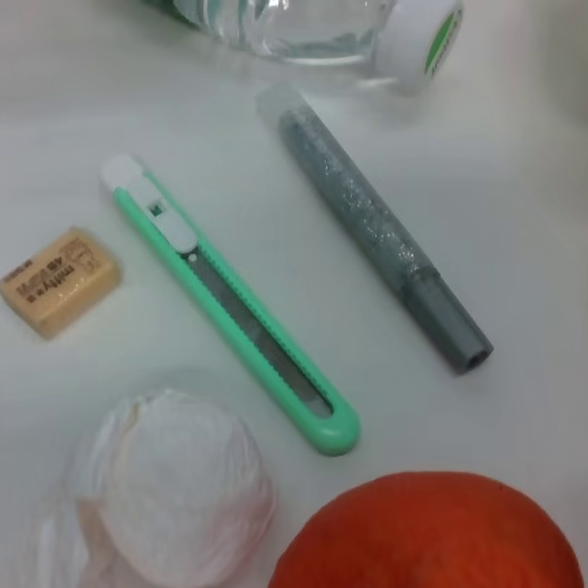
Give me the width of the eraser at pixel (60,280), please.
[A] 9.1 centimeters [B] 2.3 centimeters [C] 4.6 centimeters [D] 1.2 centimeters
[B] 2.3 centimeters
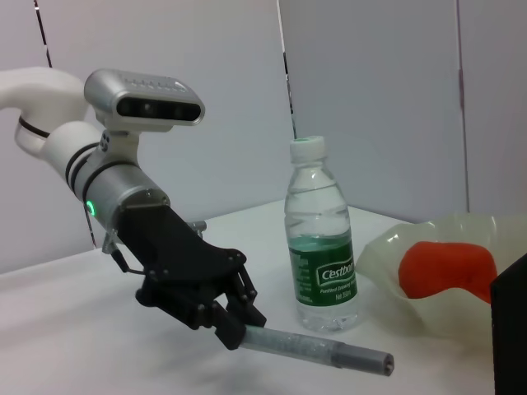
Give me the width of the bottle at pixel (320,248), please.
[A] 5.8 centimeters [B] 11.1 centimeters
[A] 5.8 centimeters
